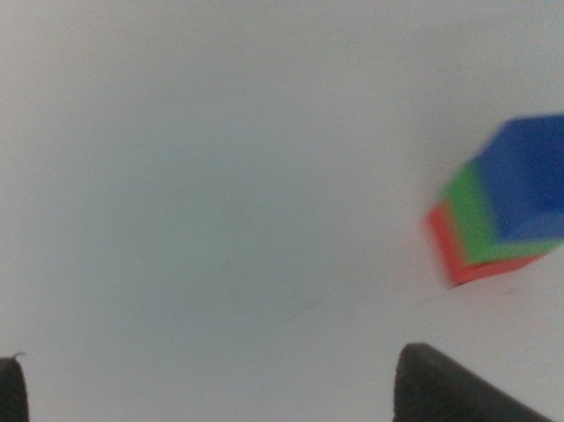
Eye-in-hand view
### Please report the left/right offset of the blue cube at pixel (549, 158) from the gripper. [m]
Right 0.160 m

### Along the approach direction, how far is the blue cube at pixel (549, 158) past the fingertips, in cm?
17.2 cm

